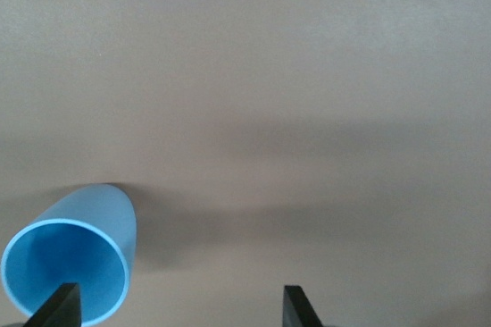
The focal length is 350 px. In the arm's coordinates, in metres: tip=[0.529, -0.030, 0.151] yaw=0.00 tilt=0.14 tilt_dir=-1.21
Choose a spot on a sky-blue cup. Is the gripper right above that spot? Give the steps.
Sky-blue cup: at (81, 241)
Going straight down, the gripper lands at: (185, 192)
Gap right in the picture: about -0.089 m
Gap up in the picture: about -0.035 m
Picture right, in the arm's axes = (cos(yaw), sin(yaw)) = (cos(0.00), sin(0.00)) = (1.000, 0.000)
Picture up, in the arm's axes = (-sin(yaw), cos(yaw)) = (0.000, 1.000)
Move = gap right * picture right + gap up * picture up = -0.089 * (1.000, 0.000) + (-0.035) * (0.000, 1.000) = (-0.089, -0.035) m
Target = tip + move = (0.529, -0.030) + (-0.089, -0.035) = (0.440, -0.065) m
Distance to move = sqrt((-0.089)^2 + (-0.035)^2) = 0.096 m
Lined up (within 0.02 m)? 0.096 >= 0.02, so no
